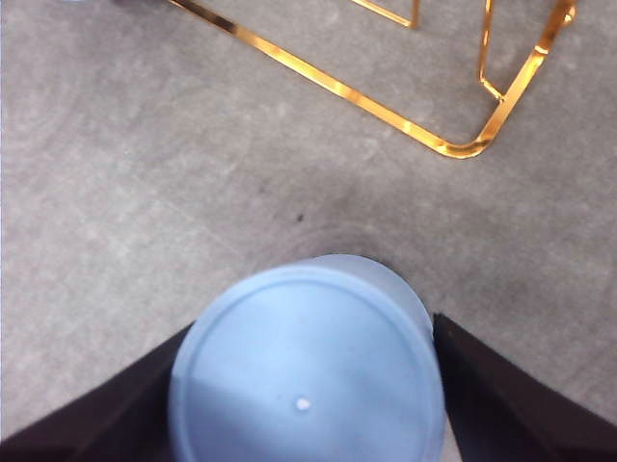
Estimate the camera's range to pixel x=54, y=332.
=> Pixel x=54, y=332 is at a depth of 22.3 centimetres.
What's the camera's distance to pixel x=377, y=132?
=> The estimated depth of pixel x=377, y=132 from the camera is 20.4 centimetres.
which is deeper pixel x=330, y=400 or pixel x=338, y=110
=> Out of pixel x=330, y=400 and pixel x=338, y=110, the one further from the camera is pixel x=338, y=110.
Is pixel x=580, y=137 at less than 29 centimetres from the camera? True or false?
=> true
